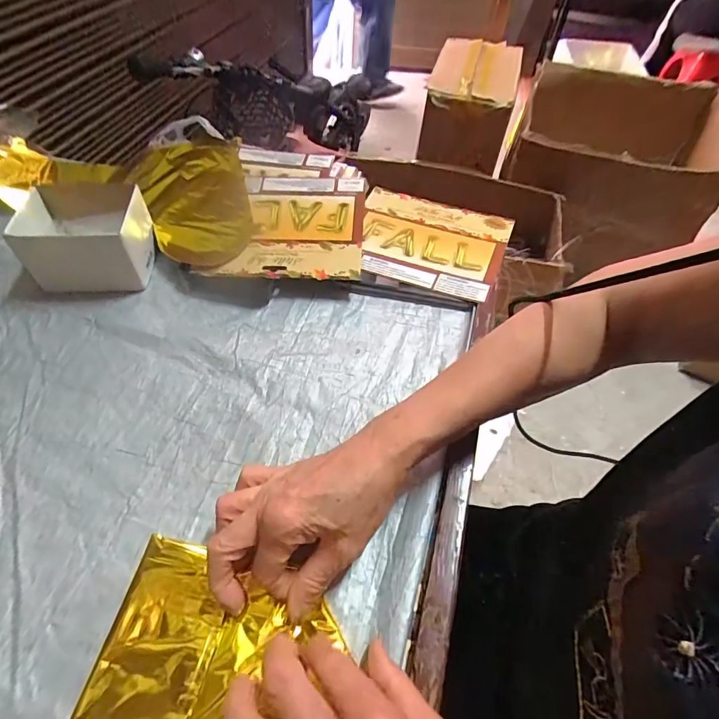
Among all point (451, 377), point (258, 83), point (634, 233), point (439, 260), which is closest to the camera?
point (451, 377)

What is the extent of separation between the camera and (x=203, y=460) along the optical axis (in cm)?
36.8

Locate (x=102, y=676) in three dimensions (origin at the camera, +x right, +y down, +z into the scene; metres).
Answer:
(-0.168, 0.207, 0.271)

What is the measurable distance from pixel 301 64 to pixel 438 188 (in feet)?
3.692

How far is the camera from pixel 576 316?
33.7 cm

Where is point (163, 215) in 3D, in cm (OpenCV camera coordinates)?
(-24.3, -17.9, 52.4)

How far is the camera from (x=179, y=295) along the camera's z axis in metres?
0.486

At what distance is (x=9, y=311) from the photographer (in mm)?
455

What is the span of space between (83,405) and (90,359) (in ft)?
0.175

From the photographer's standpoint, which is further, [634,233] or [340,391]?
[634,233]

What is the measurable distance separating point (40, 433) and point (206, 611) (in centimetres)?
22.6

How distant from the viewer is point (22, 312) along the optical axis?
0.455 m

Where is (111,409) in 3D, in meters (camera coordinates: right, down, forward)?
(-0.233, 0.047, 0.394)

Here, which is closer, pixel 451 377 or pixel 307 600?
pixel 307 600

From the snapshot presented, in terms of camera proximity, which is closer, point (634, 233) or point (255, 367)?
point (255, 367)

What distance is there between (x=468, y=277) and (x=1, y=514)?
1.622 ft

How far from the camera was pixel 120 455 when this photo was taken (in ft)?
1.206

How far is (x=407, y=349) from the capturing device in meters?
0.444

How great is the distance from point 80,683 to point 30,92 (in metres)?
1.135

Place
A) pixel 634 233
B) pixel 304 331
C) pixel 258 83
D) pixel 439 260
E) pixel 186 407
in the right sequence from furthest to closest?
pixel 634 233 → pixel 258 83 → pixel 439 260 → pixel 304 331 → pixel 186 407

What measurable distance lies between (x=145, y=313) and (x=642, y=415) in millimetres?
1252

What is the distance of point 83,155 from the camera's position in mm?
1044

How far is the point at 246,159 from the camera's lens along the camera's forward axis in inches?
21.98
